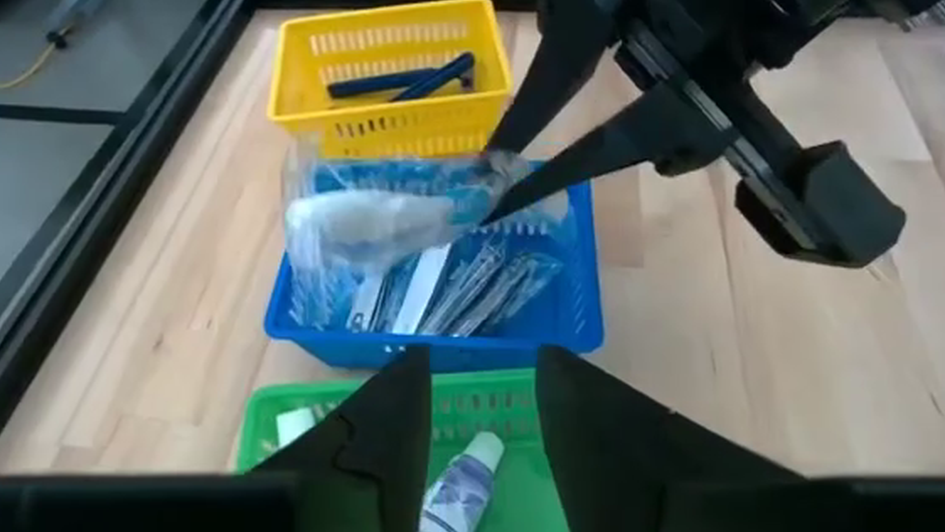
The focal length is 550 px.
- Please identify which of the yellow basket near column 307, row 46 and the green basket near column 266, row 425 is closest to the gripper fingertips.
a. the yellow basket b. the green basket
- b
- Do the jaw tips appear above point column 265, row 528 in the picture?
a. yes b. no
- a
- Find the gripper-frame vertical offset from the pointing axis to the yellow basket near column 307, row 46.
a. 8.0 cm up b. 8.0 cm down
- a
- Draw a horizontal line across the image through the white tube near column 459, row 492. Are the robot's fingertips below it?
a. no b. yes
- a
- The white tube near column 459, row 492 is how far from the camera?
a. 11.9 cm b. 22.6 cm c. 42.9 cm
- b
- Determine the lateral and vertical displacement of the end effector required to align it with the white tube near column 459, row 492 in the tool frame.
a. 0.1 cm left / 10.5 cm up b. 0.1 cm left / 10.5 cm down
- b
